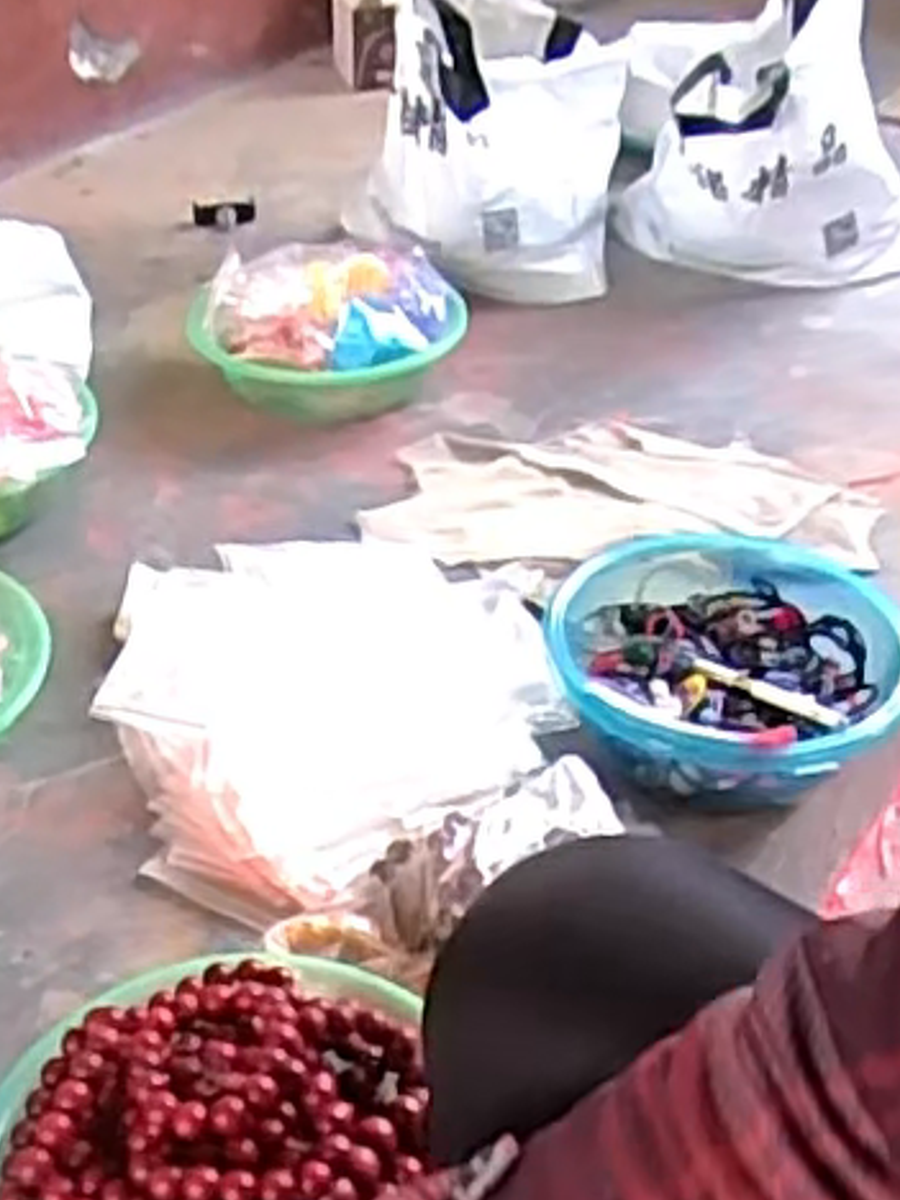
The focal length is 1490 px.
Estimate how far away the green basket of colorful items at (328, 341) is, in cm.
130.6
